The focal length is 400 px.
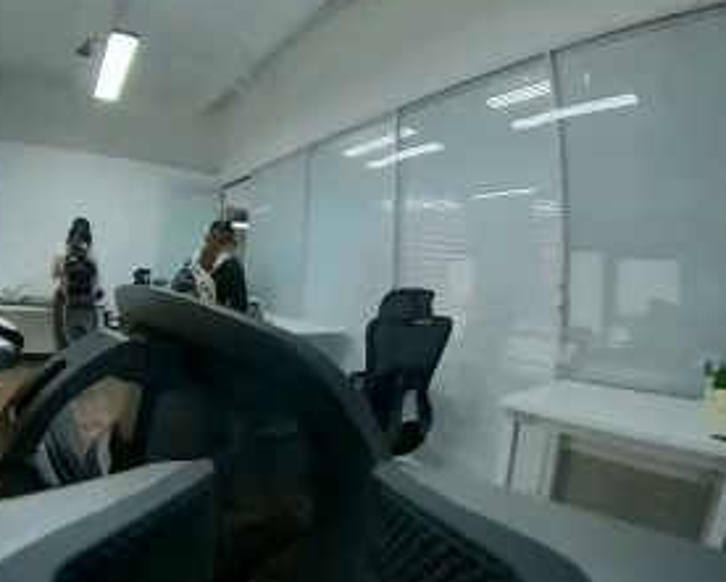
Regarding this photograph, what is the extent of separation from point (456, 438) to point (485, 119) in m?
1.75

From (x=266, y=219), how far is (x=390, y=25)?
2.09 m

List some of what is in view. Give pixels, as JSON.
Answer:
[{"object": "backrest", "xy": [219, 377]}]

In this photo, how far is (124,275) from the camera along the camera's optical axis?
3940 millimetres

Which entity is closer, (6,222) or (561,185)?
(561,185)

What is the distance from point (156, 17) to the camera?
256.5cm

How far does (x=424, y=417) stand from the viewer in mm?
1951

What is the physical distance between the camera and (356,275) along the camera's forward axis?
282.2 centimetres

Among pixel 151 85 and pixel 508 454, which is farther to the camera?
pixel 151 85

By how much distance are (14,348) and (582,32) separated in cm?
229.8

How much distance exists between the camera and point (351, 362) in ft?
9.36

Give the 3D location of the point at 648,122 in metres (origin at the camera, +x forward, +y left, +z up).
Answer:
(1.471, -1.224, 0.683)

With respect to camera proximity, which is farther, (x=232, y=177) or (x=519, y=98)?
(x=232, y=177)

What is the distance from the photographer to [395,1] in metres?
2.47

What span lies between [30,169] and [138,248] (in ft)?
4.86

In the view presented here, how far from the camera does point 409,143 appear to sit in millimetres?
2464

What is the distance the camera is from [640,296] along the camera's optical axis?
1535 mm

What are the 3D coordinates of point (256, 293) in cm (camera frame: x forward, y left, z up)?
(390.8, 107.0, -3.0)
